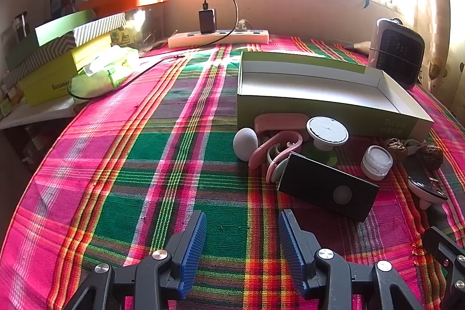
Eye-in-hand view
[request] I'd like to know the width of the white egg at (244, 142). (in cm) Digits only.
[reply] 1.9
